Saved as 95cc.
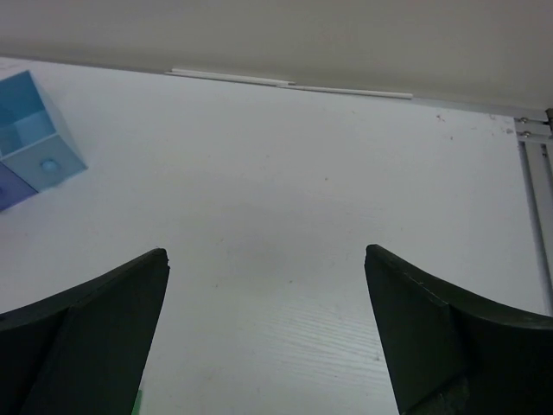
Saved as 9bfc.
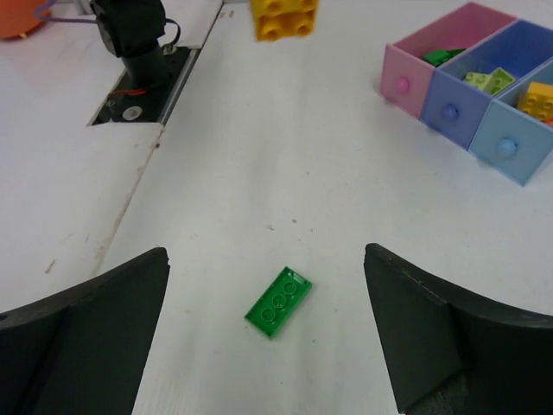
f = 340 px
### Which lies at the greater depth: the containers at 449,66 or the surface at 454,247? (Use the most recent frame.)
The containers at 449,66.

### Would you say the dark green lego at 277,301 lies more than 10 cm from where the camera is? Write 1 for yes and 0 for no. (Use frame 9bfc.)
1

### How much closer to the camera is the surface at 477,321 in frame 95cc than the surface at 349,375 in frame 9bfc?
21.8 cm.

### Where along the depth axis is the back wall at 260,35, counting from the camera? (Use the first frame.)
52.4 cm.

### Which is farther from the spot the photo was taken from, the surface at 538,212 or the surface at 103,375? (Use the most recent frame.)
The surface at 538,212.

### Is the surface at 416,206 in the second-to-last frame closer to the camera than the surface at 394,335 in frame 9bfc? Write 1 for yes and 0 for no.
0

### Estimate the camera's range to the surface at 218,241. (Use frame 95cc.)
43.5 cm.

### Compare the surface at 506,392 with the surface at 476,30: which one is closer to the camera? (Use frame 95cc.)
The surface at 506,392.

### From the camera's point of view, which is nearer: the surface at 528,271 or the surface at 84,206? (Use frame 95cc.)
The surface at 528,271.

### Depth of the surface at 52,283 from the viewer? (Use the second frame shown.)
36.6 cm.

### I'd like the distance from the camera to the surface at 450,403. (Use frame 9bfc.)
7.7 cm.

